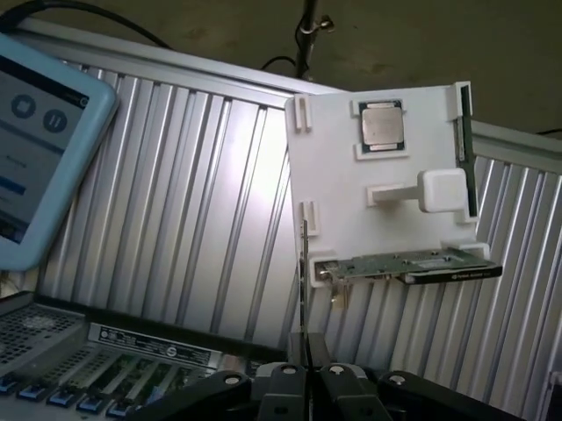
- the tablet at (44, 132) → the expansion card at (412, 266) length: 384 millimetres
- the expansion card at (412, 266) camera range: 315 millimetres
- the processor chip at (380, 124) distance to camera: 359 millimetres
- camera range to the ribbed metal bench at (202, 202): 381 millimetres
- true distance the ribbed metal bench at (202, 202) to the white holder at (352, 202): 164 millimetres
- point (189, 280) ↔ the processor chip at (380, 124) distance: 264 millimetres
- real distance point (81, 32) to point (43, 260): 256 millimetres
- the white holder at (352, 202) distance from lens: 374 millimetres
